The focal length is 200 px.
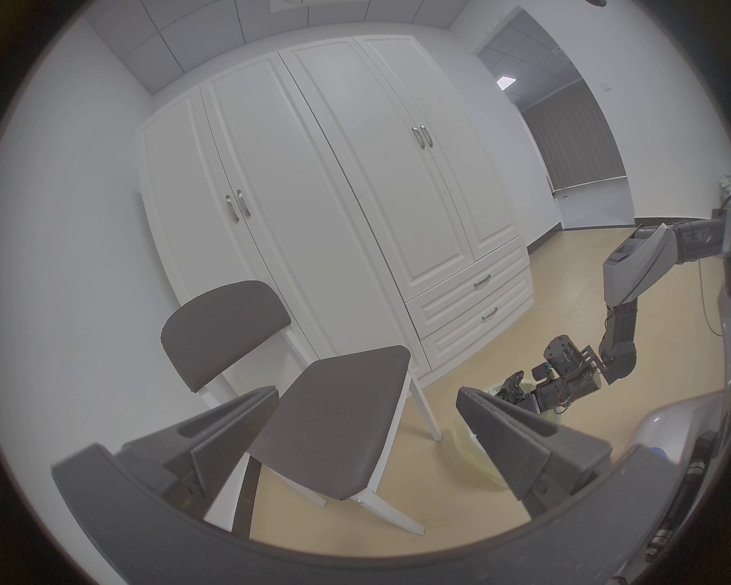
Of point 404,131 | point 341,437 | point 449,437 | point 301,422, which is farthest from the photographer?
point 404,131

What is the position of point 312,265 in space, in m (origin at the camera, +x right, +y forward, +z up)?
(-0.187, 0.686, 0.101)

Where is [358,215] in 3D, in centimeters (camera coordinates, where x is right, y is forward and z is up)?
(-2.5, 69.5, 28.5)

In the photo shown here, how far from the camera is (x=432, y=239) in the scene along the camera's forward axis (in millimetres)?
772

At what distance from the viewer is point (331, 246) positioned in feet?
2.265

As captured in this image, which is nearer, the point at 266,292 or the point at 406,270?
the point at 266,292

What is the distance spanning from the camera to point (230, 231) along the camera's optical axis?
60.4 cm

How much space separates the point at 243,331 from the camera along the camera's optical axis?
0.504 metres

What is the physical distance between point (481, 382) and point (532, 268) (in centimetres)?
126.8

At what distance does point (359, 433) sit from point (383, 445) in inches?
1.80

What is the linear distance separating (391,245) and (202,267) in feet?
2.357

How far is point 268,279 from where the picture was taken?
0.658 m

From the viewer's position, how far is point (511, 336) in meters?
0.877

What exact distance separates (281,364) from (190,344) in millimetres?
378

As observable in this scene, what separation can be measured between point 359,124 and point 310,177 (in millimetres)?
308

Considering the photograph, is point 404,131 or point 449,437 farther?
point 404,131

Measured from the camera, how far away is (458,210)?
780mm

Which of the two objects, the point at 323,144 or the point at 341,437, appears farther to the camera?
the point at 323,144

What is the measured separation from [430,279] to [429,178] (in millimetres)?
428

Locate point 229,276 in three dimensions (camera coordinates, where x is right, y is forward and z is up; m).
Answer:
(-0.486, 0.625, 0.061)

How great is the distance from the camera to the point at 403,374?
427 millimetres

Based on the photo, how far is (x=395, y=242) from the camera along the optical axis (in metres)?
0.740

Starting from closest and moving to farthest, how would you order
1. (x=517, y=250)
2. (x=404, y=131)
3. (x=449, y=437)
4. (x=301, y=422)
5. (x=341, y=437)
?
(x=341, y=437)
(x=301, y=422)
(x=449, y=437)
(x=404, y=131)
(x=517, y=250)
